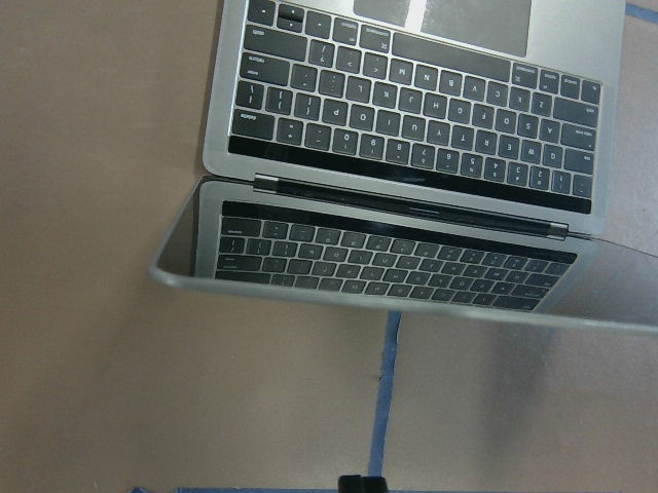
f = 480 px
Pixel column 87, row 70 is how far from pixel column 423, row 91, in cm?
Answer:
21.9 centimetres
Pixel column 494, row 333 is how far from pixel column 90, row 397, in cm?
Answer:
27.7 centimetres
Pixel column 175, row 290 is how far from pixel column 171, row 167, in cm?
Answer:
7.8 centimetres
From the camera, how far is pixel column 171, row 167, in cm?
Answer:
30.4 centimetres
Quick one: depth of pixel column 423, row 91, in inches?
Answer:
13.3 inches
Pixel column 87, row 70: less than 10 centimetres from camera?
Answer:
nope
